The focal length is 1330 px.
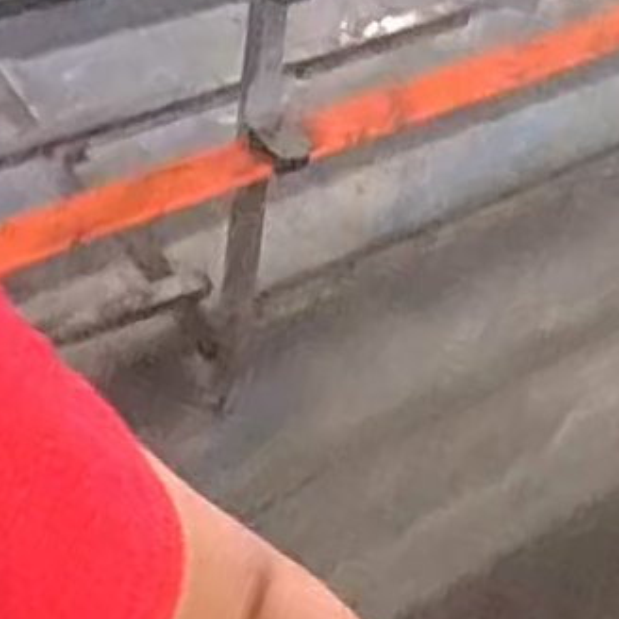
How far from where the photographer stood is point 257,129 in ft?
4.364

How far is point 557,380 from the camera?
1.948 meters

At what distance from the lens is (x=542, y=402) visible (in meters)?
1.937

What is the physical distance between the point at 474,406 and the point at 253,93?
839 mm

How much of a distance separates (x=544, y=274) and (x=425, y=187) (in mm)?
224

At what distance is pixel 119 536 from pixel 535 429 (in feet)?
5.417

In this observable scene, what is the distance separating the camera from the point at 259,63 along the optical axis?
124.0 centimetres

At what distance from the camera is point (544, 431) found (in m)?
1.918

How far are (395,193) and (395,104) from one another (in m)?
0.585

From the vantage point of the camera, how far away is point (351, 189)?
2.007 m

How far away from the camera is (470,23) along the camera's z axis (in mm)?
2039

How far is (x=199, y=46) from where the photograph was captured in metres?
2.093

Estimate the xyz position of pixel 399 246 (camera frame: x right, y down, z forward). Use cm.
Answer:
(13.7, -9.6, 201.5)

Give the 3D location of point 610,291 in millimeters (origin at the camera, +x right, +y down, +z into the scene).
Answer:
(457, -27, 2004)

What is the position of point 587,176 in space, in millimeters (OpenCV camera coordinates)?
(436, -208, 2052)

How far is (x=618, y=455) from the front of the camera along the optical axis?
1.884m

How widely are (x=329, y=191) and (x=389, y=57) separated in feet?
0.793
